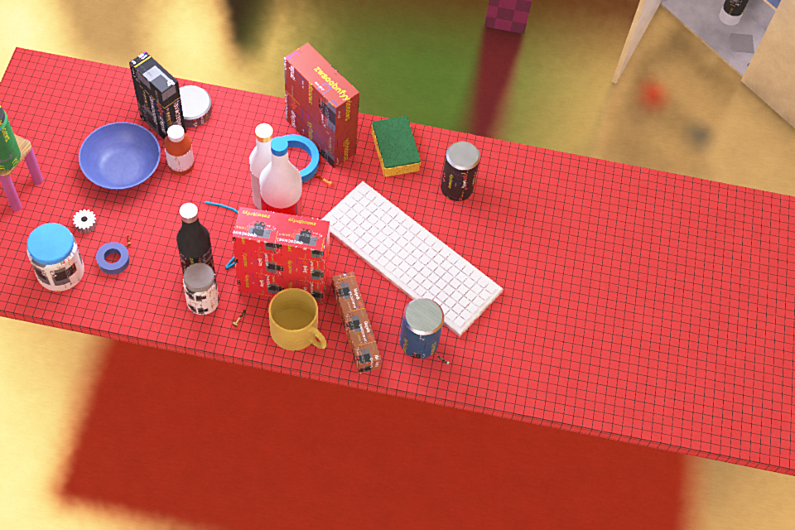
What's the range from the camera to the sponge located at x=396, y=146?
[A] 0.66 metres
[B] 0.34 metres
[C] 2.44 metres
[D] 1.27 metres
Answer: [C]
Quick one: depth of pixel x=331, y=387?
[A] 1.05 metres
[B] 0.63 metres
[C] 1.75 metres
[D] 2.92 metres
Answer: [D]
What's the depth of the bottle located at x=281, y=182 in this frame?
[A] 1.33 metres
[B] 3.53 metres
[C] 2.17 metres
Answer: [C]
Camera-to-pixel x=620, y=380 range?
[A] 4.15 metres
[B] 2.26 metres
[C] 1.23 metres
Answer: [B]
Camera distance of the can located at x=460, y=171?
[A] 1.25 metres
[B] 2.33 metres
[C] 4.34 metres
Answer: [B]
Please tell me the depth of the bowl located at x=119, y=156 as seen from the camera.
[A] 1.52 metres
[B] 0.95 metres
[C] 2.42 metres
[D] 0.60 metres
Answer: [C]
